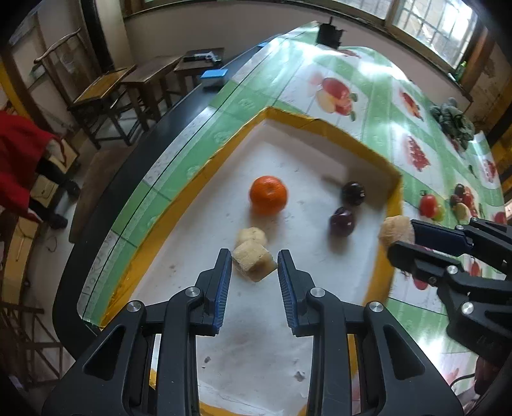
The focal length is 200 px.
Question: How far is the pale yellow fruit chunk located at column 253, row 259 from where the picture was taken? Tell me briefly.
Answer: 11.4 cm or so.

Question: Let me know whether the pale yellow fruit chunk located at column 253, row 259 exceeds 4.8 cm in width. Return a boolean.
Answer: False

